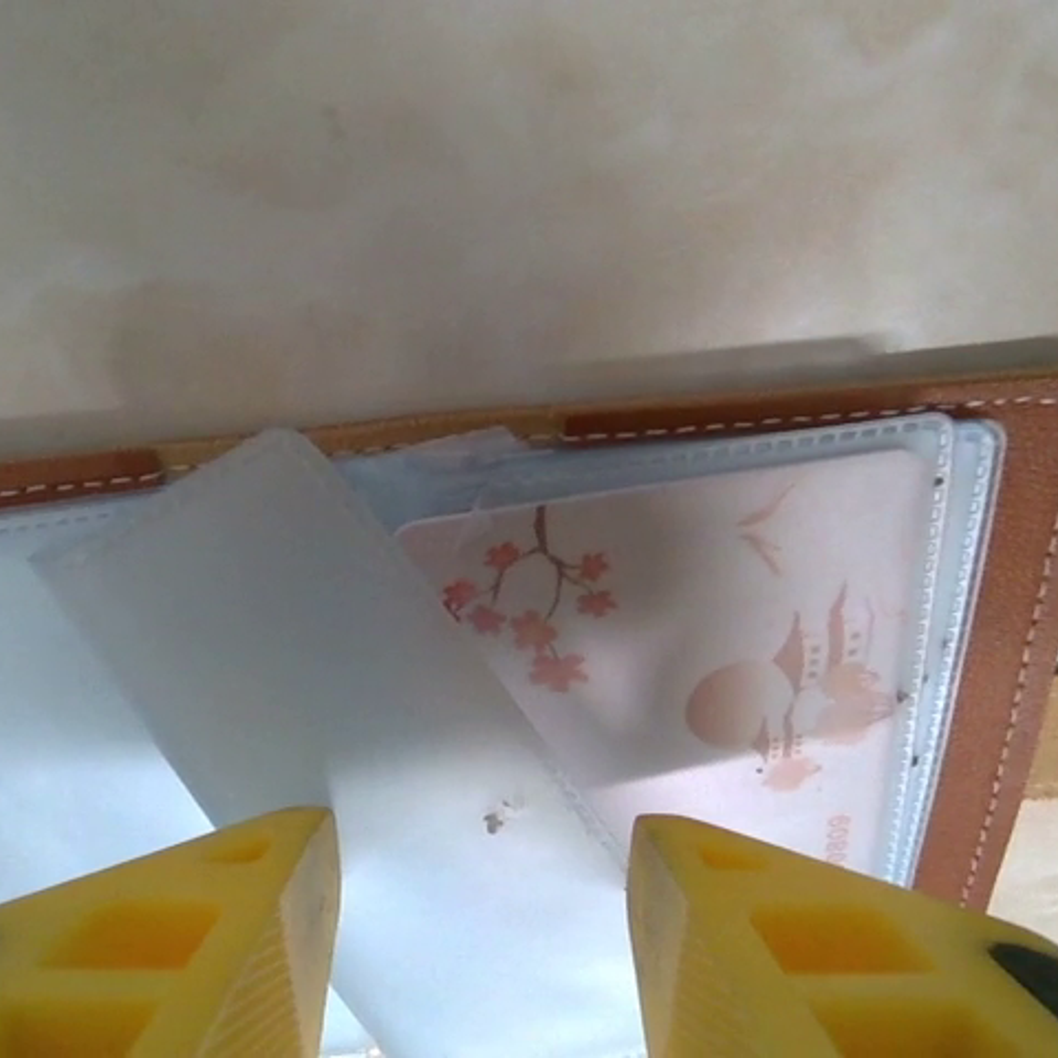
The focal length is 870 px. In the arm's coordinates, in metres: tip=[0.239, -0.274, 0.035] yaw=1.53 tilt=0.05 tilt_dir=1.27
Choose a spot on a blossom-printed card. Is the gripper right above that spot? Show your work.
Blossom-printed card: at (713, 640)
Spot straight below the gripper: (480, 798)
Offset right in the picture ~ 0.027 m
Offset up in the picture ~ 0.016 m
Picture right, in the arm's axes = (cos(yaw), sin(yaw)) = (cos(1.53), sin(1.53)) = (0.041, 0.999)
Picture up, in the arm's axes = (-sin(yaw), cos(yaw)) = (-0.999, 0.041)
Move = offset right * picture right + offset up * picture up = 0.027 * (0.041, 0.999) + 0.016 * (-0.999, 0.041) = (-0.015, 0.028) m
New position = tip + move = (0.239, -0.274) + (-0.015, 0.028) = (0.224, -0.246) m
Length of the move = sqrt((-0.015)**2 + 0.028**2) = 0.032 m
Lined up (within 0.02 m)? 0.032 >= 0.02, so no
